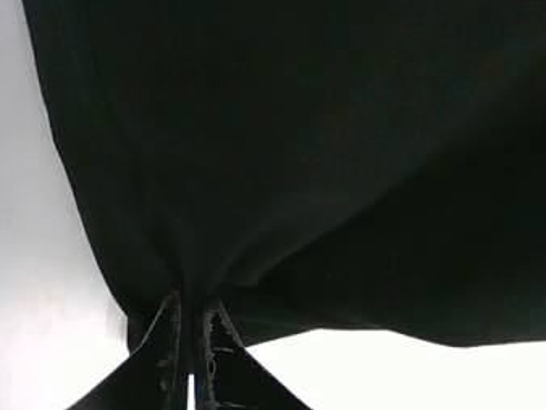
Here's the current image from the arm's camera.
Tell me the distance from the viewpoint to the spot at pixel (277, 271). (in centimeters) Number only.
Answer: 15.2
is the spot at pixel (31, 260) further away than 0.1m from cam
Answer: Yes.
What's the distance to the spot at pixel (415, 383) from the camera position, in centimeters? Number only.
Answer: 16.9
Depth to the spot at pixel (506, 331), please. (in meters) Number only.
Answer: 0.145
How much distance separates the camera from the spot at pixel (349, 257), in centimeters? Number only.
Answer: 14.8
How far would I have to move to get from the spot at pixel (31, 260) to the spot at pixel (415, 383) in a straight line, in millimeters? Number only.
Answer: 104
